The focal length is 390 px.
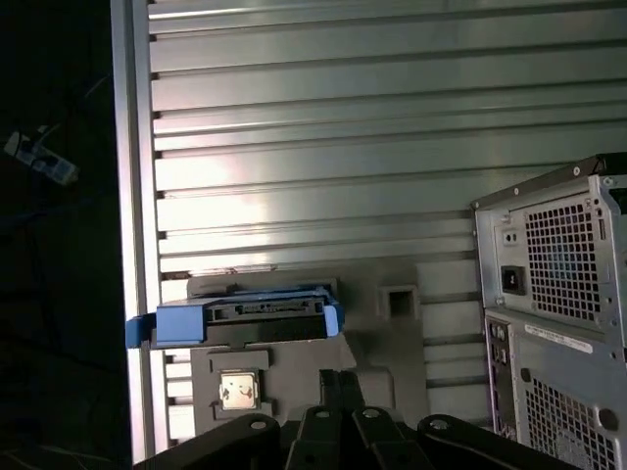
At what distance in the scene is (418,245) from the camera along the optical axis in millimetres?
372

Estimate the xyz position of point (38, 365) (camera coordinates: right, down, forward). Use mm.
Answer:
(-853, 390, 1188)

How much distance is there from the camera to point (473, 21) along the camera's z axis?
14.99 inches

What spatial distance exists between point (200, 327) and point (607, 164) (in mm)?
233

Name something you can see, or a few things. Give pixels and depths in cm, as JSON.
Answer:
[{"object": "disk", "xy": [240, 319], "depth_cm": 21.8}, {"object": "processor chip", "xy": [237, 391], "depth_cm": 34.6}]

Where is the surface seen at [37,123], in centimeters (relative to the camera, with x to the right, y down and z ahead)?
(-87.5, -36.9, 121.5)

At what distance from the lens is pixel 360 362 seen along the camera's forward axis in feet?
1.17

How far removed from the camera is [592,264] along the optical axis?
0.736 ft

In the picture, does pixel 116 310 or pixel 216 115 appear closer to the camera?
pixel 216 115

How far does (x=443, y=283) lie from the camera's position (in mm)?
370

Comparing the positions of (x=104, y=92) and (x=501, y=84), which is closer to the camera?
(x=501, y=84)

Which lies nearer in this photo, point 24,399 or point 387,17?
point 387,17

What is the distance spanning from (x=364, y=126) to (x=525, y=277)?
0.648 feet

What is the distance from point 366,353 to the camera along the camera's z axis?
0.36 m

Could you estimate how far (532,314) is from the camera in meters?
0.30

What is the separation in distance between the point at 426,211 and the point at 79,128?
4.078 feet

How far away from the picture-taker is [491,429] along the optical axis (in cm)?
36.2

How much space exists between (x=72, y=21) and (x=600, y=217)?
1557 mm
